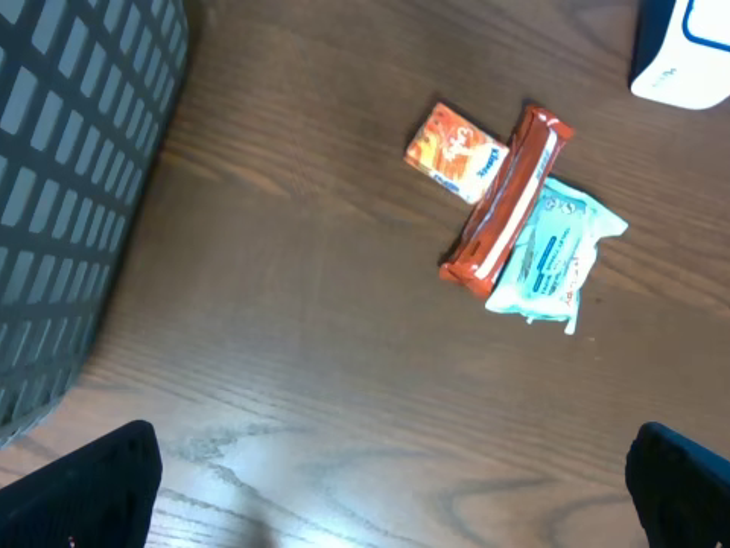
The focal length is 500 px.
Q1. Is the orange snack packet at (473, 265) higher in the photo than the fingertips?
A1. yes

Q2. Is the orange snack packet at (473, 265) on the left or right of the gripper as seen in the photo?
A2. right

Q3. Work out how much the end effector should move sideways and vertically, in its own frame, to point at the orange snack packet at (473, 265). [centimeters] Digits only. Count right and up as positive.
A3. +6.9, -10.4

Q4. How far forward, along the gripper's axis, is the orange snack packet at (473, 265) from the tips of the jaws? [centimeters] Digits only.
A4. 30.5

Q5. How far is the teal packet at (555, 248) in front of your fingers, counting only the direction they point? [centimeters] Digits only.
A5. 31.0

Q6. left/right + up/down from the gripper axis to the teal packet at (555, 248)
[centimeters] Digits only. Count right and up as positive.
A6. +13.7, -9.0

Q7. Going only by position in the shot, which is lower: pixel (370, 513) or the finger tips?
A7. pixel (370, 513)

